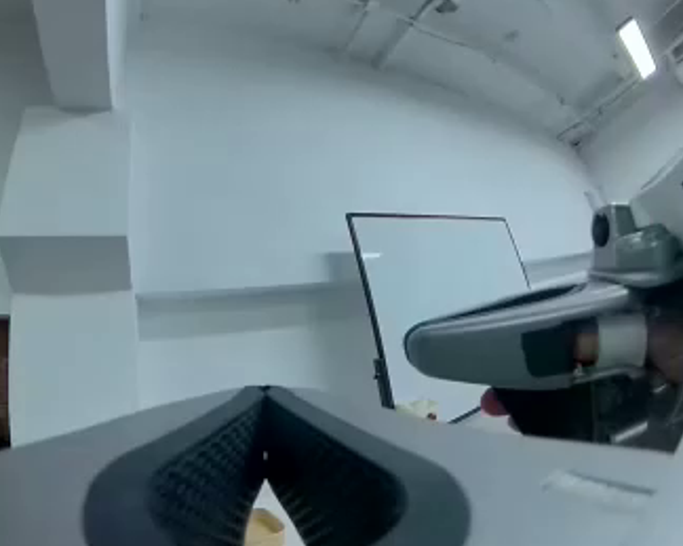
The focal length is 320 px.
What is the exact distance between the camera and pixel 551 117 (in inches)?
133.43

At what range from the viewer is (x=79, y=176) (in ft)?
2.505

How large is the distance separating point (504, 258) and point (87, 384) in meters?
2.031

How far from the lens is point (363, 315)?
158.5cm

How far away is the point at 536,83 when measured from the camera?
9.060 ft

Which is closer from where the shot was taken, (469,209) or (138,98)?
(138,98)

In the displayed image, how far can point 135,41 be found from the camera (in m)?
1.206

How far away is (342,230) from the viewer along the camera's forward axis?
1479 millimetres

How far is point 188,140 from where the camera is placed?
1.209m

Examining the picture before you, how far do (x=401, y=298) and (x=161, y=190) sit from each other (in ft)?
3.461

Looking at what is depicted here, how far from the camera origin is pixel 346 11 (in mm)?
1694

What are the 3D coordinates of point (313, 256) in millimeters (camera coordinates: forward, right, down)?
(1352, -118, -70)

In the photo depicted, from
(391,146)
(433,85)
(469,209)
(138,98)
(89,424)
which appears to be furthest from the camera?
(433,85)

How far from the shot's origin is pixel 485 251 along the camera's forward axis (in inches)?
68.31

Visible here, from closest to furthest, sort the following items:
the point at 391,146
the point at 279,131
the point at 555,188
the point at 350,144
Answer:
1. the point at 279,131
2. the point at 350,144
3. the point at 391,146
4. the point at 555,188

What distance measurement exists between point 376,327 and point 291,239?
0.492 meters

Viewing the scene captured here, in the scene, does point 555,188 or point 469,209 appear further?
point 555,188

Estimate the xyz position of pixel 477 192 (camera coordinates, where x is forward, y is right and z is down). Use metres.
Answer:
(2.203, 0.966, -0.535)

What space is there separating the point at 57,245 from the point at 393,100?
218.9 centimetres

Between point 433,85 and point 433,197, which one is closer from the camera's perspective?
point 433,197

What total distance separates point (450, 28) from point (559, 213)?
196.3cm

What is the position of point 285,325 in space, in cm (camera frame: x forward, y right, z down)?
(136.1, -23.3, 23.0)

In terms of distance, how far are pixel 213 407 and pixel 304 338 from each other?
1.328 meters
